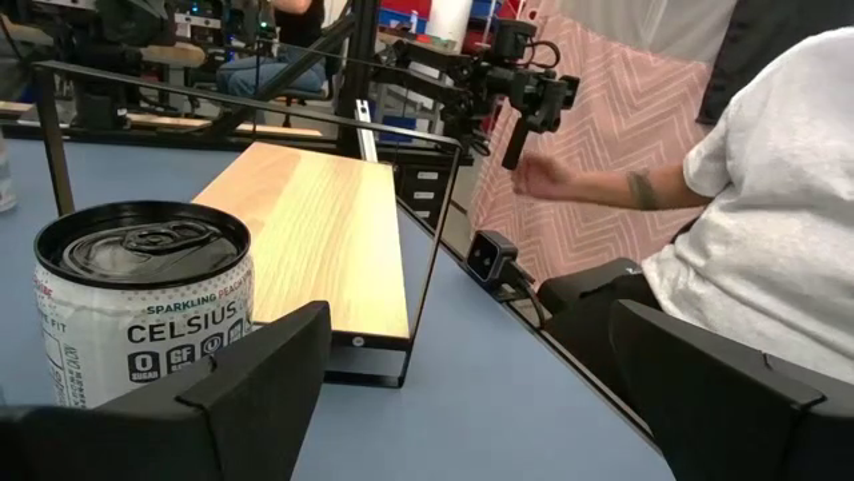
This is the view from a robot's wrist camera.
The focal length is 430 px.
Question: Turn this photo upside down. Is the black post near (x=48, y=118) then to the right or left of the gripper?
(A) left (B) right
Answer: B

Question: If we cropped this photo down to only its left half, would the can near (x=143, y=267) still be in it?
(A) no (B) yes
Answer: B

Question: If the two were slid sideways, each keeping its distance from the camera, until they overlapped in the picture, which of the black post near (x=48, y=118) or the can near (x=143, y=267) would be on top?
(A) the black post (B) the can
Answer: B

Question: Placing a thin print of this photo face up on a lightbox and looking down, which side would the black post near (x=48, y=118) appear on: left or right?
(A) left (B) right
Answer: A

